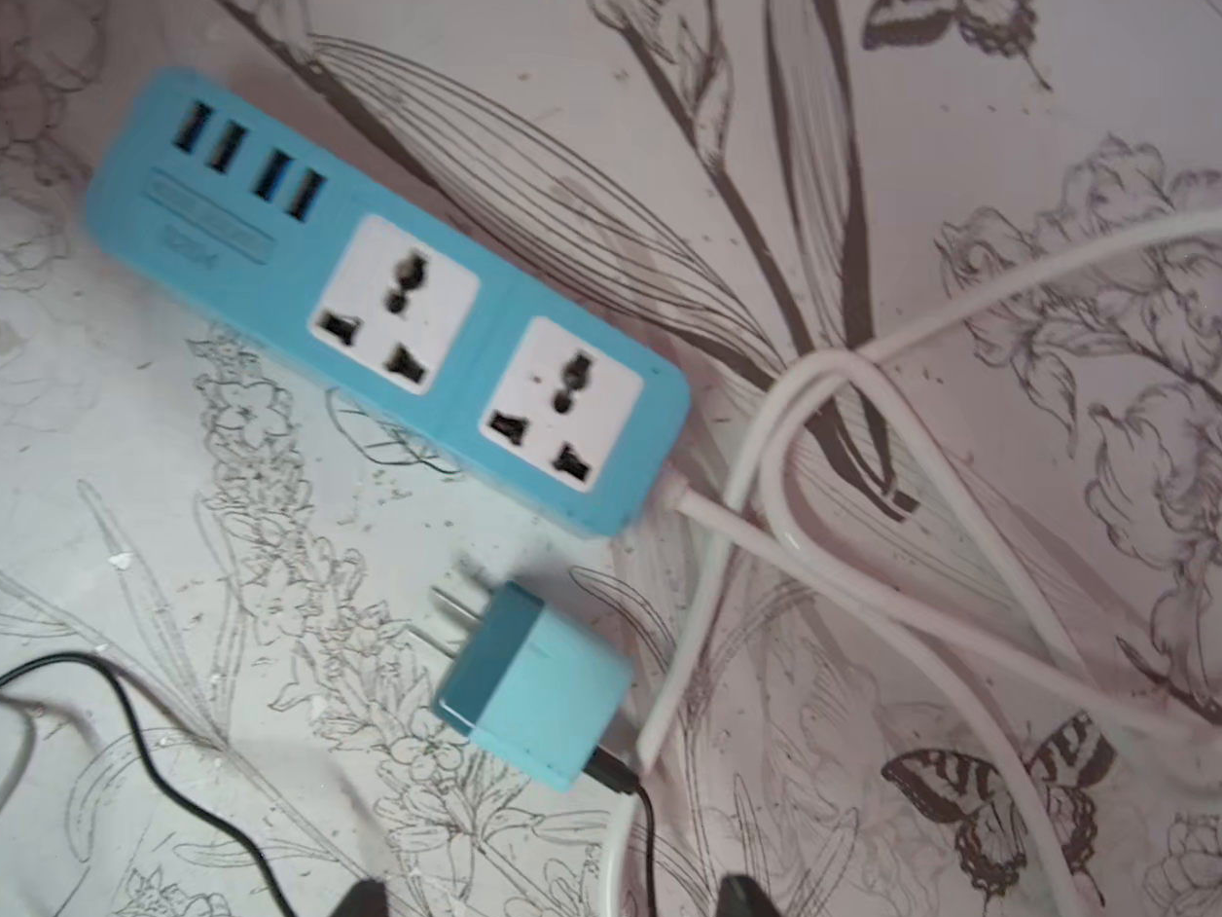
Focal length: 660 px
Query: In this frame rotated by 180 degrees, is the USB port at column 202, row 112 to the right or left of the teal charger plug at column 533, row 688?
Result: Right
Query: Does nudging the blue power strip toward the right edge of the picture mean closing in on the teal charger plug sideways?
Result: Yes
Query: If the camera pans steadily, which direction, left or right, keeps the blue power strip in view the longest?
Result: Left
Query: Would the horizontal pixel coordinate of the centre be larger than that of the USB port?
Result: Yes
